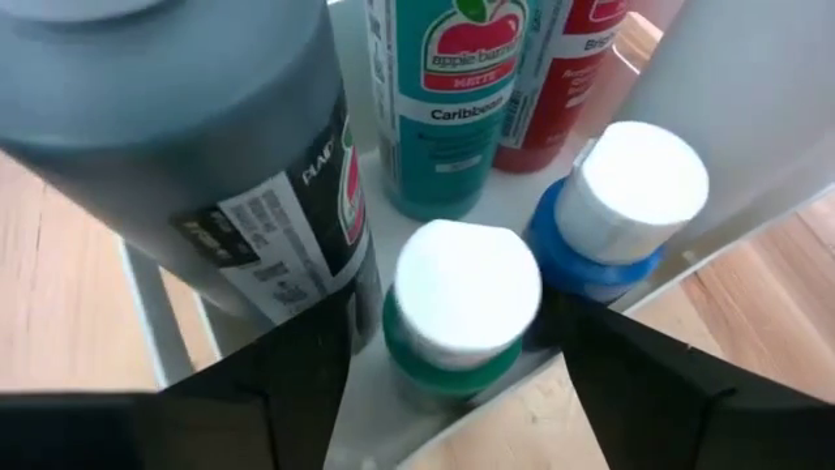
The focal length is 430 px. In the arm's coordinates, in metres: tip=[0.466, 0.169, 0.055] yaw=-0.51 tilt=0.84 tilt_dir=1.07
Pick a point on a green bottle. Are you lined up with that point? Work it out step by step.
Green bottle: at (459, 313)
Spot straight below the gripper: (458, 310)
Gap right in the image ≈ -0.003 m
Gap up in the image ≈ -0.011 m
Image right, in the arm's axes = (cos(yaw), sin(yaw)) = (cos(-0.51), sin(-0.51)) = (0.873, -0.488)
Image up, in the arm's axes = (-sin(yaw), cos(yaw)) = (0.488, 0.873)
Move = gap right * image right + gap up * image up = -0.003 * (0.873, -0.488) + (-0.011) * (0.488, 0.873) = (-0.008, -0.008) m
New position = tip + move = (0.466, 0.169) + (-0.008, -0.008) = (0.458, 0.161) m
Distance to move = sqrt((-0.008)^2 + (-0.008)^2) = 0.011 m
Lined up (within 0.02 m)? 0.011 < 0.02, so yes
